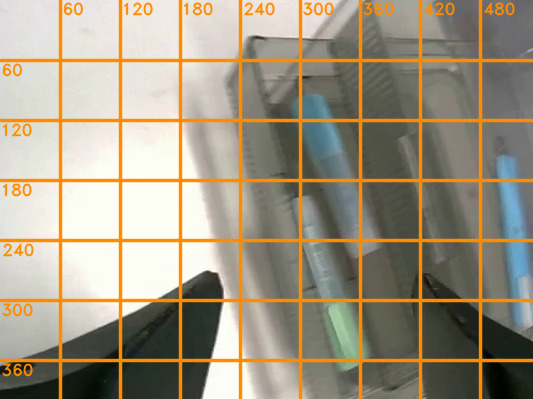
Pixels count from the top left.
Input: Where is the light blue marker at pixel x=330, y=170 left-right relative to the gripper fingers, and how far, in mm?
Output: right 1 mm
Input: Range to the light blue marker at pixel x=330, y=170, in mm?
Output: 333 mm
